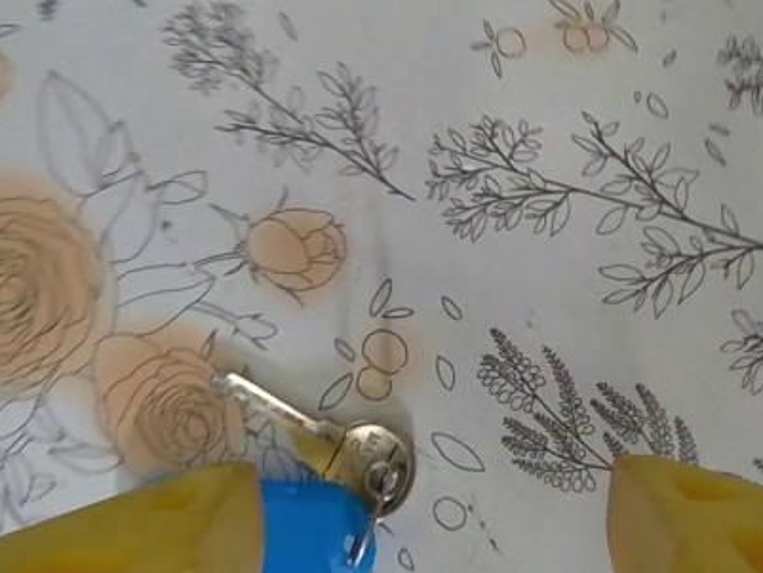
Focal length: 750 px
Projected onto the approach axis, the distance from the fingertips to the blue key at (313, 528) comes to 2.7 centimetres.
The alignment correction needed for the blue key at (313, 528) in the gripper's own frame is 2.2 centimetres left and 3.6 centimetres down.
